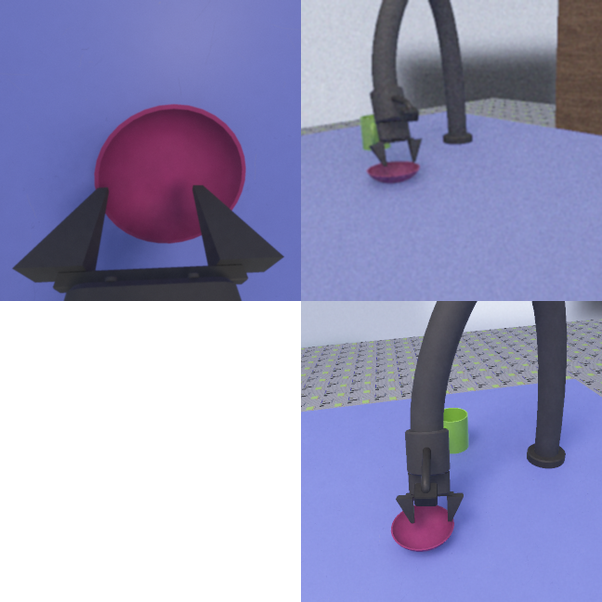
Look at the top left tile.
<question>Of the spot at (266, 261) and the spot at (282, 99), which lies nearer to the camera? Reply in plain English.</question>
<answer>The spot at (266, 261) is closer.</answer>
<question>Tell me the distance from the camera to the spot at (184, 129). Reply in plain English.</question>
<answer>Approximately 13cm.</answer>
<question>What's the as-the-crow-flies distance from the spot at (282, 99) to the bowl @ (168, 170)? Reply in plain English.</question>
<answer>About 11cm, straight-line.</answer>
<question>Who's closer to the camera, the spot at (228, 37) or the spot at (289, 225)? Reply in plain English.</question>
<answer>The spot at (228, 37) sits closer.</answer>
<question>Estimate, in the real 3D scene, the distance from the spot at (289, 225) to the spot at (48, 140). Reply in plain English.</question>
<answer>Looks like 25cm.</answer>
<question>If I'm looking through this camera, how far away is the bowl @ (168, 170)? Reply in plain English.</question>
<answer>The bowl @ (168, 170) sits about 14cm away.</answer>
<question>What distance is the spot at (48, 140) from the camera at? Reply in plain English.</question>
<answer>The camera is 14cm from the spot at (48, 140).</answer>
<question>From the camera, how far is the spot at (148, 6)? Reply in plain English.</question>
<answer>11cm, roughly.</answer>
